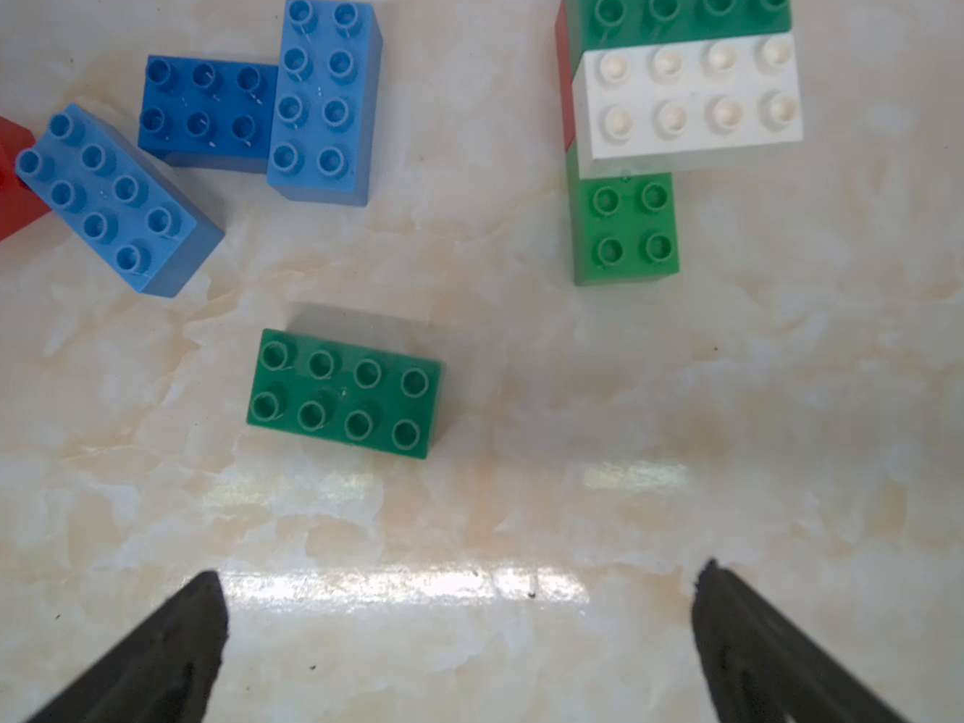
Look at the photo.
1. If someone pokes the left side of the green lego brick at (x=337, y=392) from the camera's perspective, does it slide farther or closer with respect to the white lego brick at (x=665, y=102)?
Closer
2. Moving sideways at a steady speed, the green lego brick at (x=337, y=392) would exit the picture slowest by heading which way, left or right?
Right
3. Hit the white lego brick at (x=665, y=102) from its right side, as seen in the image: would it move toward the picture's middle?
Yes
